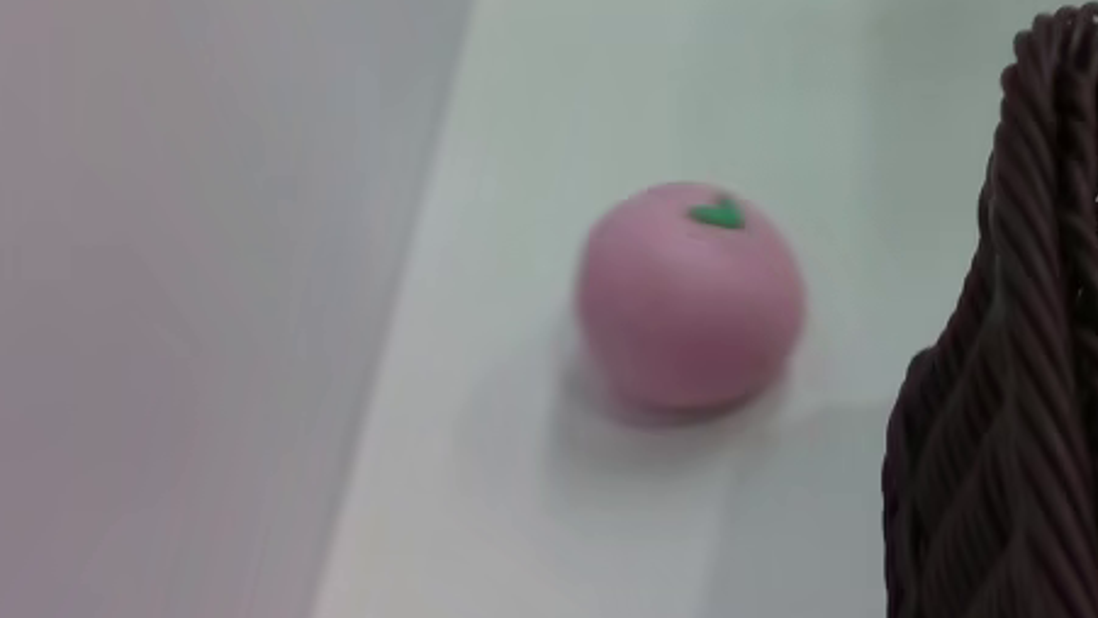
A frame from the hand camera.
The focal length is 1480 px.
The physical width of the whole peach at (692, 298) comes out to 0.063 m.
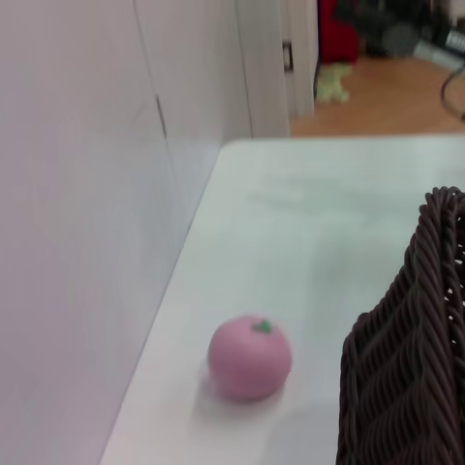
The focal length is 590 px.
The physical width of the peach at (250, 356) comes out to 0.063 m.
